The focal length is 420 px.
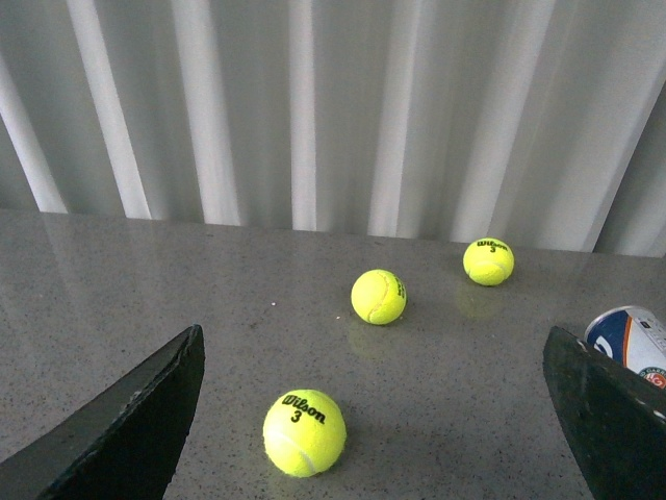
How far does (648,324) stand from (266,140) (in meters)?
0.541

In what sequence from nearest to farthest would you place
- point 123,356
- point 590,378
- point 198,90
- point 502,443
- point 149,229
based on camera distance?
point 590,378
point 502,443
point 123,356
point 198,90
point 149,229

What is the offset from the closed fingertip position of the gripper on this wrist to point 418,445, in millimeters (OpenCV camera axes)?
(69, 149, 271)

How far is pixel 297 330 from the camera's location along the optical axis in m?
0.497

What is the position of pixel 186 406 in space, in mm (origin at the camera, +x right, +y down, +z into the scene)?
(-32, 33, 90)

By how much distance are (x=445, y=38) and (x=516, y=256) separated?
35.7cm

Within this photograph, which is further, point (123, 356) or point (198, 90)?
point (198, 90)

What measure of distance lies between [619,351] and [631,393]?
1.161 feet

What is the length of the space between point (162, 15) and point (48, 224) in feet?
1.277

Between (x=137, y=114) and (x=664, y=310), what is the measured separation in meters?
0.816

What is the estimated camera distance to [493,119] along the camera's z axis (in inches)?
23.61

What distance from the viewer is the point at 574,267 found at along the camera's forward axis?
667 millimetres

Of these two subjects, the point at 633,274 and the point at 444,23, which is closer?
the point at 444,23

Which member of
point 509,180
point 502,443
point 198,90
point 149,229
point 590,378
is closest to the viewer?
point 590,378

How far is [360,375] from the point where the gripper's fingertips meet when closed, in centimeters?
35.6

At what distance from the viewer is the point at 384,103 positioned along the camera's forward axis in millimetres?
598

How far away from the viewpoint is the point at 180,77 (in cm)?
60.6

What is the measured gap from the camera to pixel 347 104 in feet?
2.001

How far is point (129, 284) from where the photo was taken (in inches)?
22.01

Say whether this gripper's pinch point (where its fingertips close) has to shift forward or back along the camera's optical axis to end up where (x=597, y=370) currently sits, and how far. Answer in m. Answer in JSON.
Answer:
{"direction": "back", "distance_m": 0.021}

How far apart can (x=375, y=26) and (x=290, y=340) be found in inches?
16.57

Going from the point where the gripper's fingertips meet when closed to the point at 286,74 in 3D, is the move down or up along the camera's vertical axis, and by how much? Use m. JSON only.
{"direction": "up", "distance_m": 0.280}

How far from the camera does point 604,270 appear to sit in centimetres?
66.5

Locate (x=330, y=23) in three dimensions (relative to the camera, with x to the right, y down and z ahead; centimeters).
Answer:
(-0.3, -30.4, 54.0)

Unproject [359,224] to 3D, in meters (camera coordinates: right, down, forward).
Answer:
(0.047, -0.055, 0.720)

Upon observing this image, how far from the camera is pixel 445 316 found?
1.766 ft
